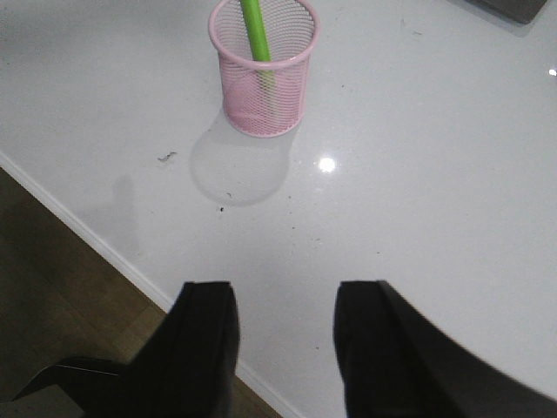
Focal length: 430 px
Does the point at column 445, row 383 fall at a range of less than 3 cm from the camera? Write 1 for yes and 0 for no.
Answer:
0
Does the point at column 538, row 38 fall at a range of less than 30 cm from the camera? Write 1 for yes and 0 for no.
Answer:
0
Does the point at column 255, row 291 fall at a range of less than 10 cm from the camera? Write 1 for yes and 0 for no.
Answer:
0
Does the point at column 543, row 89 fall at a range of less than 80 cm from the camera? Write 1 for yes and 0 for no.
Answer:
1
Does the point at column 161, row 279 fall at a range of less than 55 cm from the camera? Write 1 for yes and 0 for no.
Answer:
1
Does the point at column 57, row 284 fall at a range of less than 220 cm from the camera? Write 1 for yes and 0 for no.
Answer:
1
